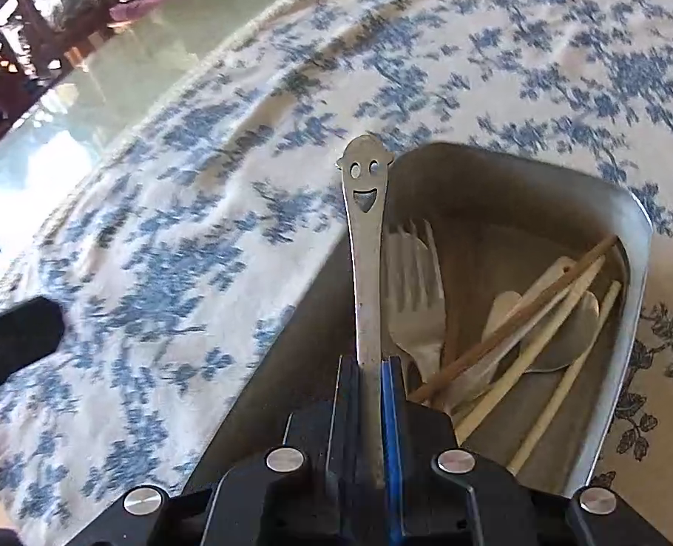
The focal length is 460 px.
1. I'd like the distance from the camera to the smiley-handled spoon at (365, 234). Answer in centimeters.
14.4 cm or so.
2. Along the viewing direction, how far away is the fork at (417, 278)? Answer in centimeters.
Maybe 20.5 cm.
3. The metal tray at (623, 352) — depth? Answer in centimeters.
13.9 cm from the camera.
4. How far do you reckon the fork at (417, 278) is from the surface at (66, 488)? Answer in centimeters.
They're about 23.2 cm apart.
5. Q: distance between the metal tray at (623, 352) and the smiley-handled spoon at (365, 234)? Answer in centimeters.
Close to 10.3 cm.
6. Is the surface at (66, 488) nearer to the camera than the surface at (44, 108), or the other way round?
The surface at (66, 488) is closest.
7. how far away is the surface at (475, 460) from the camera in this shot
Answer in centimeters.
It's about 7.9 cm away.
